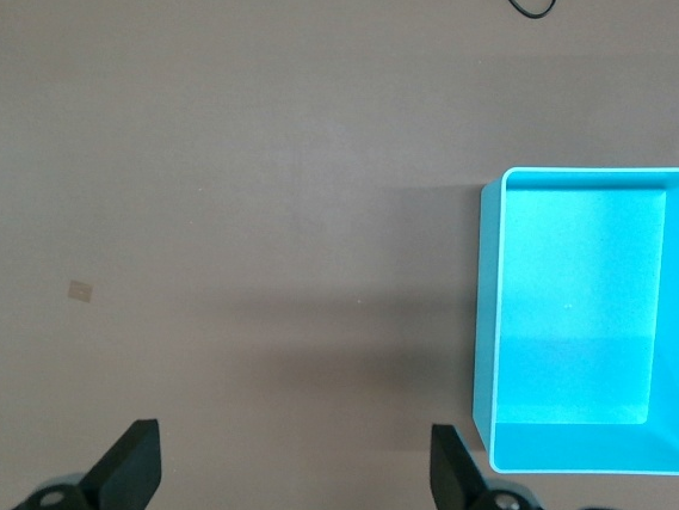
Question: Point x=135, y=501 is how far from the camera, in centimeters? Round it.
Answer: ~13 centimetres

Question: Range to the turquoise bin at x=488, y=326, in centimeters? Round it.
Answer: ~51 centimetres

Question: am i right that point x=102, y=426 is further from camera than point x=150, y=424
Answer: Yep

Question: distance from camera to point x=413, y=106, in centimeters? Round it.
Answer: ~55 centimetres

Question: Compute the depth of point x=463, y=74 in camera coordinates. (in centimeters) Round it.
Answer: ~55 centimetres

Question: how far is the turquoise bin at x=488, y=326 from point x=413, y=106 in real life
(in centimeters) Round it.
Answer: ~27 centimetres

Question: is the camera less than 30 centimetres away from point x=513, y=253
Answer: Nope

